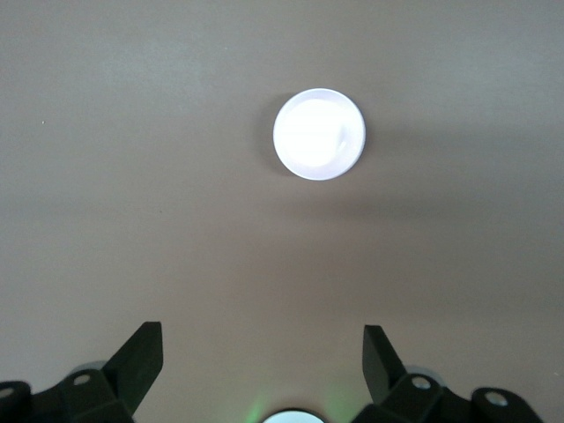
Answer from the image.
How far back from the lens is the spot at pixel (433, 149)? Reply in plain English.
Close to 19.6 inches.
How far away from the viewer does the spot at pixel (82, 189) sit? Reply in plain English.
I'd say 20.3 inches.
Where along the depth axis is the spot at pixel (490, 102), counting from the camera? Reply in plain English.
About 18.8 inches from the camera.
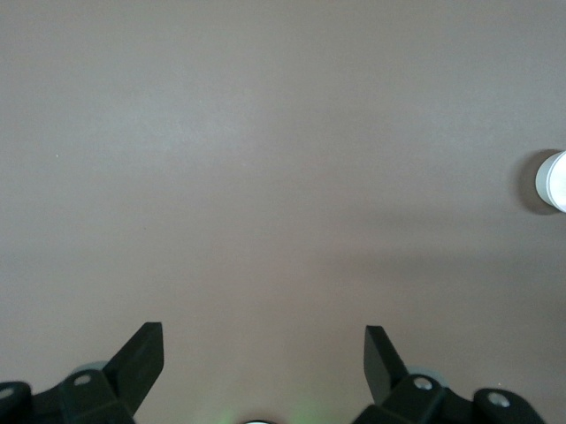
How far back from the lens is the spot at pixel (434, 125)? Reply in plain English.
Close to 24.1 inches.
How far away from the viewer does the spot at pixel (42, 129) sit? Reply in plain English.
I'd say 24.5 inches.
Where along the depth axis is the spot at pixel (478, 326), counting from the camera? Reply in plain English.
About 25.9 inches from the camera.
